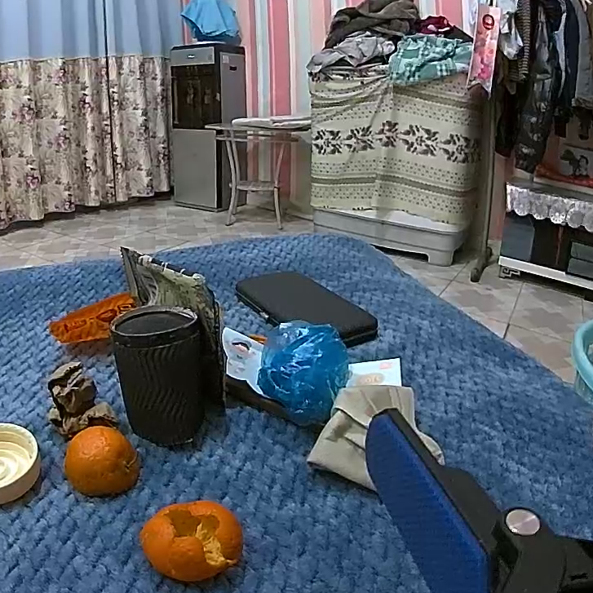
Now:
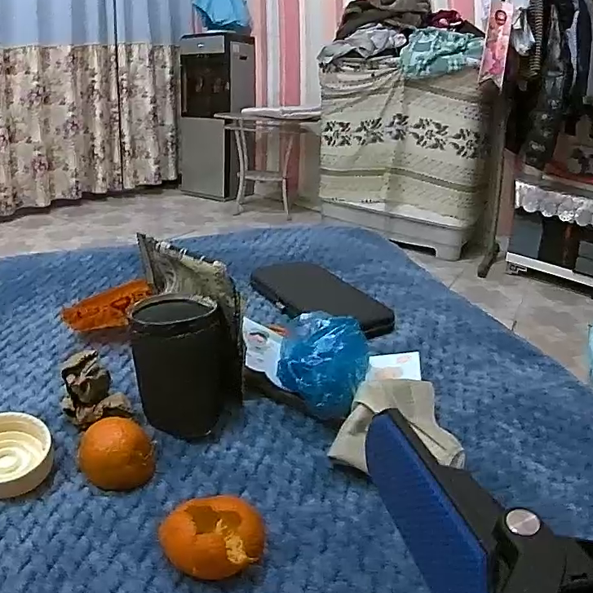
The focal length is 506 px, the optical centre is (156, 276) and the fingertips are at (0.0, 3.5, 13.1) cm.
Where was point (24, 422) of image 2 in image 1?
[12, 432]
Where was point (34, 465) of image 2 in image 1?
[21, 473]
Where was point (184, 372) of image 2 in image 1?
[165, 382]
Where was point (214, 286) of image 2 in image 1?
[194, 298]
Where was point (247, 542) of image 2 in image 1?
[225, 545]
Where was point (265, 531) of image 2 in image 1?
[243, 534]
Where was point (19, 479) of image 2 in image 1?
[7, 487]
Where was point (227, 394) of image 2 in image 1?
[209, 403]
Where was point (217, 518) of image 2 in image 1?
[197, 522]
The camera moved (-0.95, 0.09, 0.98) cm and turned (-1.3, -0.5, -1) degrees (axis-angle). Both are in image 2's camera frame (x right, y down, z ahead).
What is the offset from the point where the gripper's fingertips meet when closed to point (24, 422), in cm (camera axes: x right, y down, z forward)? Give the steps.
Same point in image 1: (12, 432)
Lens distortion: too large to triangulate
Depth ≈ 30.2 cm
Right of the camera ≈ -8.3 cm
Down from the camera ≈ 9.2 cm
From the fingertips = (right, down, depth) − fingertips = (-8.3, 9.2, 30.2) − (0.0, 3.5, 13.1) = (-8.3, 5.7, 17.1) cm
Between the fingers? no
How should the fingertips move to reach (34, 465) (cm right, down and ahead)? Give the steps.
Same point in image 1: (21, 473)
Lens distortion: too large to triangulate
Depth ≈ 26.4 cm
Right of the camera ≈ -6.9 cm
Down from the camera ≈ 10.6 cm
From the fingertips = (right, down, depth) − fingertips = (-6.9, 10.6, 26.4) − (0.0, 3.5, 13.1) = (-6.9, 7.1, 13.3) cm
Between the fingers? no
